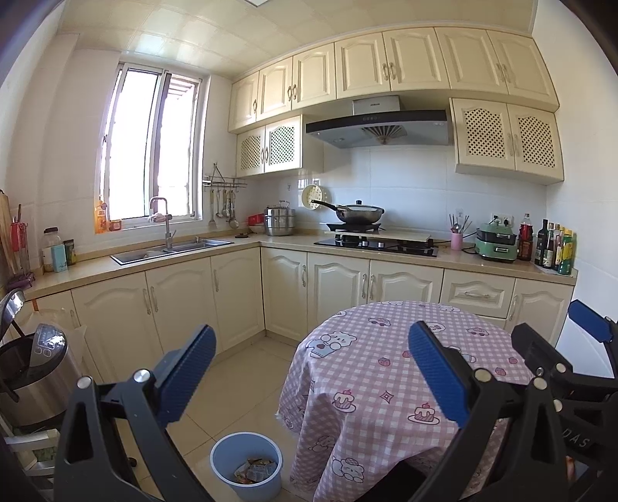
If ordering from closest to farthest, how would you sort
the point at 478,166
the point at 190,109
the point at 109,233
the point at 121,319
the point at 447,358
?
the point at 447,358
the point at 121,319
the point at 478,166
the point at 109,233
the point at 190,109

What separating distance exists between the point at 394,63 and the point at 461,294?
1.42 metres

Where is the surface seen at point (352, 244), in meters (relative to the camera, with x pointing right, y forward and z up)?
(0.256, 1.455, 0.082)

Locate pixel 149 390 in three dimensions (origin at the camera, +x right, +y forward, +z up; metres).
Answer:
(-0.060, 0.062, -0.049)

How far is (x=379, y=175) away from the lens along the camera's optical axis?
66.56 inches

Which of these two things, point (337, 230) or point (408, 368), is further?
point (337, 230)

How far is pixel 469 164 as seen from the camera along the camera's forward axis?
1.08 meters

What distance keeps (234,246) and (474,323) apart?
135.9 centimetres

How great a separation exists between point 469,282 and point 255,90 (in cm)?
214.4

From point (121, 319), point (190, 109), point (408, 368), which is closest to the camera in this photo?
point (408, 368)

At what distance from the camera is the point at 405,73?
3.403 feet

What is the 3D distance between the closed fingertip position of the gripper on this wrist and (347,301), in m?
1.29

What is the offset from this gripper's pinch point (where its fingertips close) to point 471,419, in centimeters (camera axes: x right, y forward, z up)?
(4.9, -8.3, -1.5)

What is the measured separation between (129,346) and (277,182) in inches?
73.37

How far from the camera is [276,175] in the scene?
2.10 meters

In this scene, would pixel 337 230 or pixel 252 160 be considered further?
pixel 252 160

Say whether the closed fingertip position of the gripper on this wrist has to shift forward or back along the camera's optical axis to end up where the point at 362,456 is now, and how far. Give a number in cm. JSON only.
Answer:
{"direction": "forward", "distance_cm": 15.6}

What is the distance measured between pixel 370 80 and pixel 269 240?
133.0cm

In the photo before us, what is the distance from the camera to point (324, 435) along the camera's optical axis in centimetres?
40.7

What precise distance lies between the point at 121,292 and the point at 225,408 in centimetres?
81.5

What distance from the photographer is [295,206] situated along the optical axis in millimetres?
2135

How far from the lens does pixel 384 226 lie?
173.5cm

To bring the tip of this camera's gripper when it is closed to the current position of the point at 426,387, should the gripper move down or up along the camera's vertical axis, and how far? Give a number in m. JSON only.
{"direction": "down", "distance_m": 0.208}

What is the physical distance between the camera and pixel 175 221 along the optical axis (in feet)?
5.57

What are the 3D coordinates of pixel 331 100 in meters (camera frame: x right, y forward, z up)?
(0.135, 1.339, 1.057)

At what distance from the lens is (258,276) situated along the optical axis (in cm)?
170.1

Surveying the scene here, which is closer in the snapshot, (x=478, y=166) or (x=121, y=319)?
(x=121, y=319)
